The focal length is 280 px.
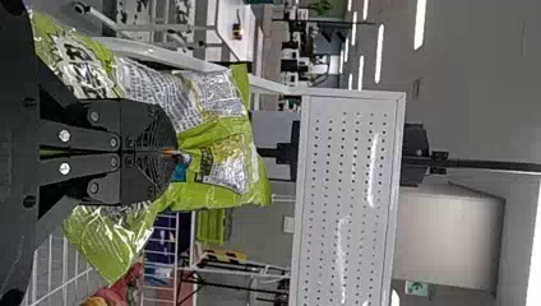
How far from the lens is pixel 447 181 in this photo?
97.95 inches

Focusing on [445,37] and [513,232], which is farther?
[445,37]

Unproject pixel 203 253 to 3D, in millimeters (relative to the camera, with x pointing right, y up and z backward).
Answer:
(-532, -804, -2187)

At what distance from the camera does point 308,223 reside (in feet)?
1.78

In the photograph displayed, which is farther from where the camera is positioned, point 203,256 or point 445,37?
point 445,37

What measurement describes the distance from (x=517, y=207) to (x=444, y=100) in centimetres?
131.0

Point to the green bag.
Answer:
(217, 137)

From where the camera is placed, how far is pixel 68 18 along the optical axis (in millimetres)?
1452

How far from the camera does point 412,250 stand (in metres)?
2.09

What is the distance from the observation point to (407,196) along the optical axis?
2087 millimetres

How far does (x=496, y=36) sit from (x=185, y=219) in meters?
2.79

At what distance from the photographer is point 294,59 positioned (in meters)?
9.04

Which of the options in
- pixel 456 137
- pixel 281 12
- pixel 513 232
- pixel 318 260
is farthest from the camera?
pixel 281 12

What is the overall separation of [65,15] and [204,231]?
1.52 meters

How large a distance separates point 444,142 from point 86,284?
120.63 inches

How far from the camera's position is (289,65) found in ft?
29.95

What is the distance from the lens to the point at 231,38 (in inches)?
61.47

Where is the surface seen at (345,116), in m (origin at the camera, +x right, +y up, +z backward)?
(0.142, 0.067, -0.528)
